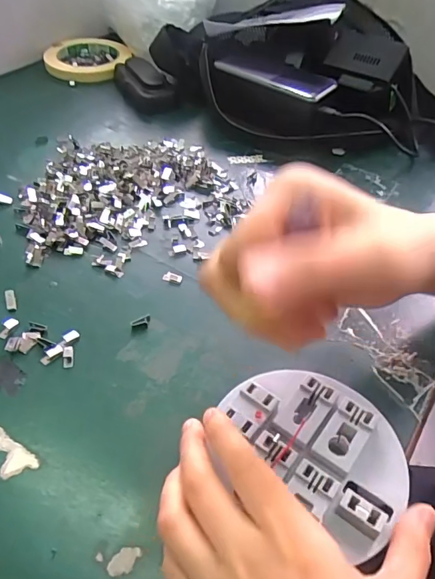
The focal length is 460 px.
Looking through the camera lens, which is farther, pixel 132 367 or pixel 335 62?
pixel 335 62

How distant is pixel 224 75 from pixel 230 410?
0.37 metres

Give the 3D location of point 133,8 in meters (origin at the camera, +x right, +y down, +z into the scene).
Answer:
(-0.100, -0.335, 0.549)

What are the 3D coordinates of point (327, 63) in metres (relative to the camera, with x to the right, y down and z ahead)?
(0.114, -0.235, 0.479)

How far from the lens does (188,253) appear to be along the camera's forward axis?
0.36 metres

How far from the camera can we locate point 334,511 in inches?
8.70

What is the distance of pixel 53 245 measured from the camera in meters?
0.36

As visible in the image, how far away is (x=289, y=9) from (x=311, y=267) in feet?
1.65

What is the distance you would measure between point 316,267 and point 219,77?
1.279ft

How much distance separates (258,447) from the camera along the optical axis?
0.767ft

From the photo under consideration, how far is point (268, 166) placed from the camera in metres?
0.45

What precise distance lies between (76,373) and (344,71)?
1.297ft

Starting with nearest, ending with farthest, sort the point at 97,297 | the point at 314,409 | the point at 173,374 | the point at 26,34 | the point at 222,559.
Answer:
the point at 222,559, the point at 314,409, the point at 173,374, the point at 97,297, the point at 26,34

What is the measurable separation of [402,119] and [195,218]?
10.07 inches

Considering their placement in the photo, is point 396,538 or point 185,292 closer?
point 396,538

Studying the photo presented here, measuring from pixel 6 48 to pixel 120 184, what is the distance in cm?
47.7

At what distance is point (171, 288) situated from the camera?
33.8 centimetres

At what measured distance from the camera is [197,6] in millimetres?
563

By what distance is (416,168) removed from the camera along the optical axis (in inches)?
18.57

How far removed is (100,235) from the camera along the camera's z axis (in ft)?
1.21

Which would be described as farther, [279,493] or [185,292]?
[185,292]

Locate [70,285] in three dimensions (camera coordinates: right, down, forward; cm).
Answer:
(-10.7, -0.3, 33.6)

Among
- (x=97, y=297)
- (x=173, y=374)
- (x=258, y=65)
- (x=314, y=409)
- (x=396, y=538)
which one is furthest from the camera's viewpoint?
(x=258, y=65)
